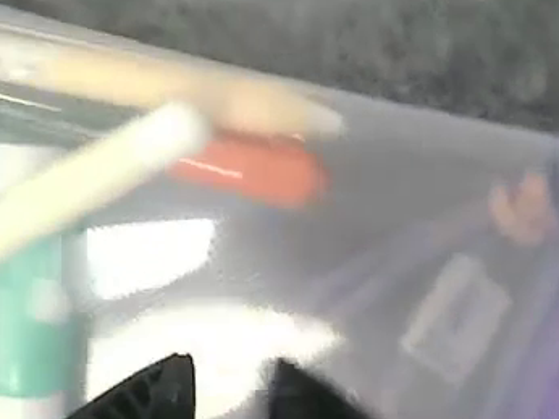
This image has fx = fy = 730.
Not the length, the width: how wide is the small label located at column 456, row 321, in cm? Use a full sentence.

The real-world width of the small label located at column 456, row 321 is close to 2.1 cm.

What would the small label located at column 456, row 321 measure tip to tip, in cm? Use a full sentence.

The true length of the small label located at column 456, row 321, not its pixel size, is 2.9 cm.

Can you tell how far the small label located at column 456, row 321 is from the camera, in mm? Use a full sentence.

The depth of the small label located at column 456, row 321 is 199 mm.

